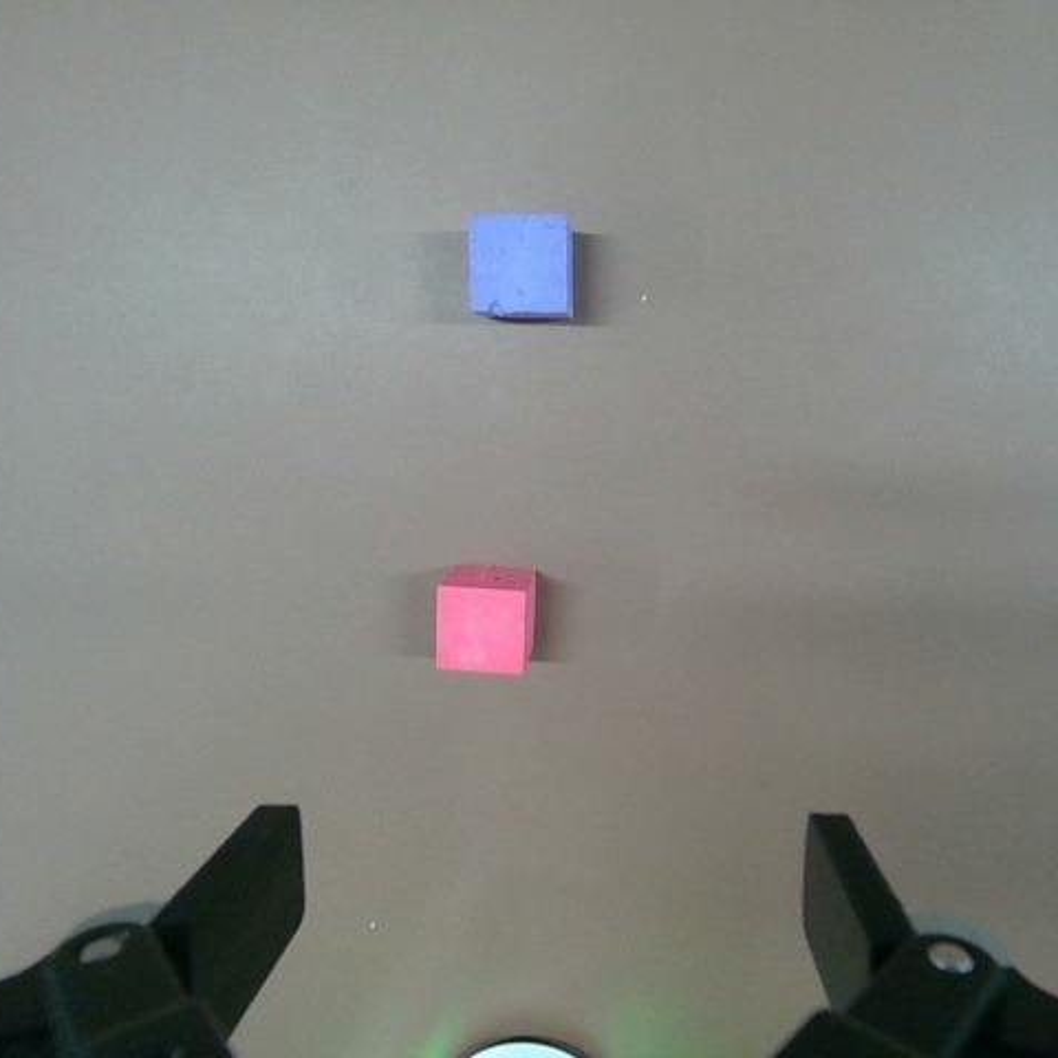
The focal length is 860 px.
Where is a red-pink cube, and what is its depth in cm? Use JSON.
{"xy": [481, 600], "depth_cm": 56.8}
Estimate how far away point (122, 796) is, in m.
0.666
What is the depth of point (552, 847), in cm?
66.7
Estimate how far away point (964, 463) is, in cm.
60.4
